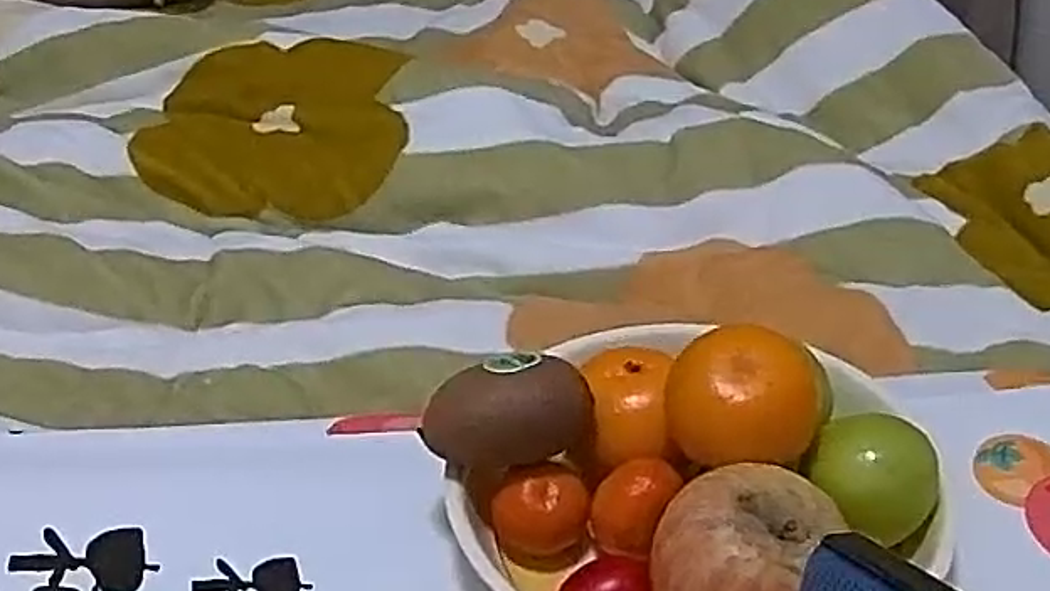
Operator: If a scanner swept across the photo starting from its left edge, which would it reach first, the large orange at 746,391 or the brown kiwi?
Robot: the brown kiwi
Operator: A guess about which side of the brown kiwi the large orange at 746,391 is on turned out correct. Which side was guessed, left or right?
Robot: right
